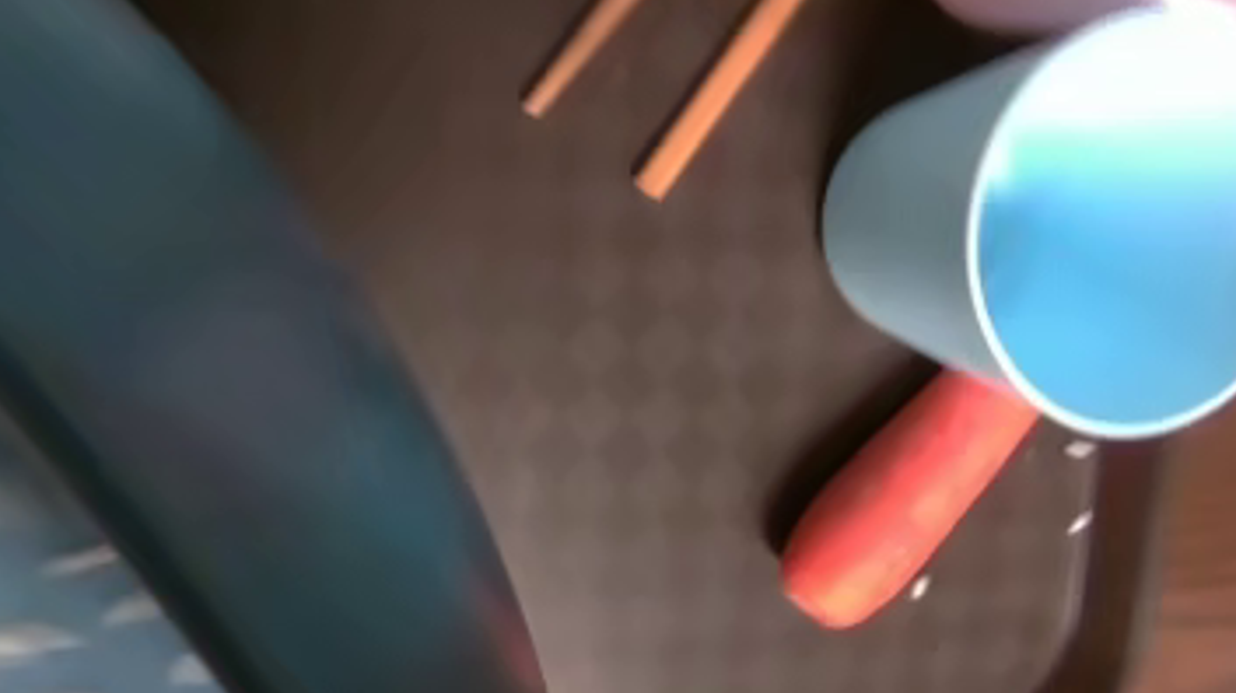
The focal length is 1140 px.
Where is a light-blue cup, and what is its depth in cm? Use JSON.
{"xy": [1080, 197], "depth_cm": 25.9}
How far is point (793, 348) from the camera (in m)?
0.284
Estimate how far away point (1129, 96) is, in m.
0.231
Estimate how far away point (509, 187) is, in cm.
26.0
